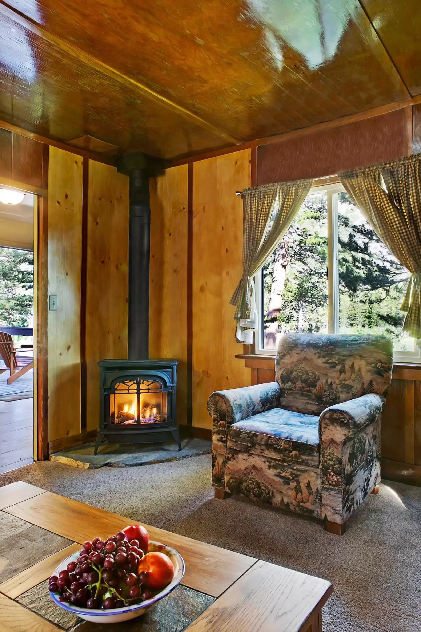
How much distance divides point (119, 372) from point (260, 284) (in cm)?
140

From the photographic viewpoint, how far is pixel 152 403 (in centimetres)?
357

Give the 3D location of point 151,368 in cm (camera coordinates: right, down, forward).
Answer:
(-49, 43, 349)

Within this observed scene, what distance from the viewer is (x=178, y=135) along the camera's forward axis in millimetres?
3533

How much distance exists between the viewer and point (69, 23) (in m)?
2.18

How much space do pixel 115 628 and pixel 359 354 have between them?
217 cm

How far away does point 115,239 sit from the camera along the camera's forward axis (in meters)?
4.07

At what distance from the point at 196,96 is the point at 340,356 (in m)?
2.00

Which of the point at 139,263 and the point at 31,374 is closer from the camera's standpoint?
the point at 139,263

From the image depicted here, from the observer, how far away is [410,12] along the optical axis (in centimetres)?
208

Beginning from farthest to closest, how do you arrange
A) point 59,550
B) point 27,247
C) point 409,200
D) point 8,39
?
point 27,247 > point 409,200 > point 8,39 > point 59,550

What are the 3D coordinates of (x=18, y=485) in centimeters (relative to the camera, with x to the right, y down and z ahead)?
(-80, 70, 176)

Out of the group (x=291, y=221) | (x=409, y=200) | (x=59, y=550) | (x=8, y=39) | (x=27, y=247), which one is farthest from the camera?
(x=27, y=247)

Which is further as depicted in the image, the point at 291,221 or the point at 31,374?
the point at 31,374

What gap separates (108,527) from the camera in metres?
1.38

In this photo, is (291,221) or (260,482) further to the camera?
(291,221)

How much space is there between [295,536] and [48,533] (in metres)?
1.32

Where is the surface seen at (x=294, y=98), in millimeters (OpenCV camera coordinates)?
(574, -1490, 2908)

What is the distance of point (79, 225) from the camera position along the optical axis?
12.3ft

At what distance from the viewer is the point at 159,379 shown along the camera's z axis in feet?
11.5

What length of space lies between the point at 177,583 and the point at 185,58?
256 centimetres

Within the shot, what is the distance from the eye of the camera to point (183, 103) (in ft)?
9.79

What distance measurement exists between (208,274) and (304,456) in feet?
6.71
